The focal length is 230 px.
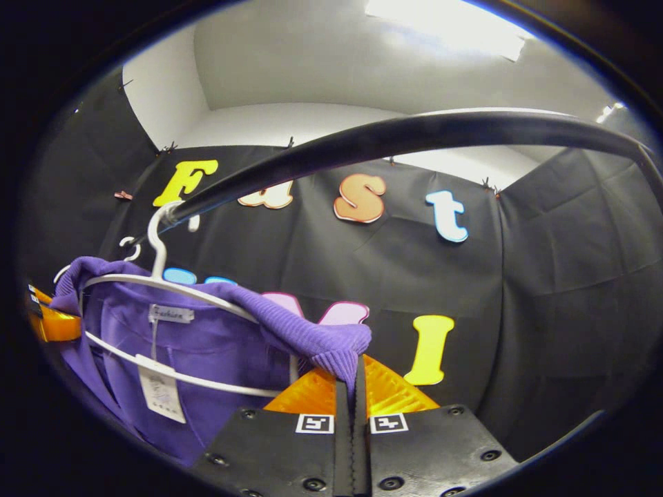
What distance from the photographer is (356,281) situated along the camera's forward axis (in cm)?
69.0

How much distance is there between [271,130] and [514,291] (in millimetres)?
1786

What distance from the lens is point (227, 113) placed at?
1462mm

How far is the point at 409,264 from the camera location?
0.723m

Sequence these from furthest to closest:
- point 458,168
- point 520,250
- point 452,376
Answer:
1. point 458,168
2. point 520,250
3. point 452,376

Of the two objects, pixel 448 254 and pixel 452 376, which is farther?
pixel 448 254

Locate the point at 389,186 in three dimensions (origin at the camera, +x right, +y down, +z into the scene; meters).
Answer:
(0.242, -0.298, 0.876)

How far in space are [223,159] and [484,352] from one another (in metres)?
1.461

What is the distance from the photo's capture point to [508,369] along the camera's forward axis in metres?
0.495

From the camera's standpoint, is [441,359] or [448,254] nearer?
[441,359]

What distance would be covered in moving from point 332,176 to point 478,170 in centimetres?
104.5

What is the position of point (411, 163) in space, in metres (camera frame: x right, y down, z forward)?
(0.412, -0.516, 1.034)

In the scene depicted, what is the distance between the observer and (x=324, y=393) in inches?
3.47

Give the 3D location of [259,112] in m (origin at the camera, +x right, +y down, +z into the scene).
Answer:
(-0.642, -1.311, 1.468)

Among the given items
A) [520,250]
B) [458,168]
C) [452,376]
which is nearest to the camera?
[452,376]

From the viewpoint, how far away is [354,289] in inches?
26.76

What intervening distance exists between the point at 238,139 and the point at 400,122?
5.353 ft

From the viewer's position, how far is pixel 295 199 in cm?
82.2

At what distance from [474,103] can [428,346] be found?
206.3 centimetres

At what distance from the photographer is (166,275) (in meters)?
0.658

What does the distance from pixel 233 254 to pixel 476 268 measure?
35.81 inches

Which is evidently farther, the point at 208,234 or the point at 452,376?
the point at 208,234

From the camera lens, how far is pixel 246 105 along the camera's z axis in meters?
1.573
